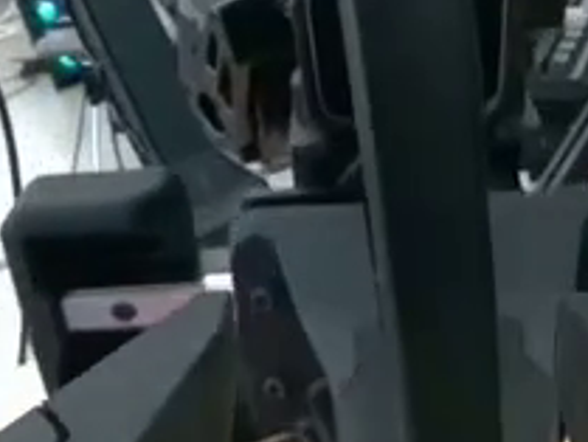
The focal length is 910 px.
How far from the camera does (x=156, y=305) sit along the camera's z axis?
0.670 feet

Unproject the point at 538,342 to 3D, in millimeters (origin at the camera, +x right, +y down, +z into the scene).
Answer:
(46, 23, 172)

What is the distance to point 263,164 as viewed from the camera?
324 mm

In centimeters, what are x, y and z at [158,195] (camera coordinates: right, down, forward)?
(-2.9, -0.6, 19.9)

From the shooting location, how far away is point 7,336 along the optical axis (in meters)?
2.570

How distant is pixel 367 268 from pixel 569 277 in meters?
0.040

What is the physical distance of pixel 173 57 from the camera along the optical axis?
50.3 centimetres

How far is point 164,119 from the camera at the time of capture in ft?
1.659

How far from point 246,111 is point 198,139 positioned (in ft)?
0.694

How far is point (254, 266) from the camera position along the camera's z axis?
0.626 ft

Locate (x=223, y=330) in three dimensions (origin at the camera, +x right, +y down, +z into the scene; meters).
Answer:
(-0.007, 0.011, 0.096)

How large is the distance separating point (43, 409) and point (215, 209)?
1.456 ft

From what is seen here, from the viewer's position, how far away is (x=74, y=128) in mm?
3701

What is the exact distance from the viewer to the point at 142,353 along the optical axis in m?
0.088

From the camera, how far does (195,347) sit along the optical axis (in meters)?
0.089
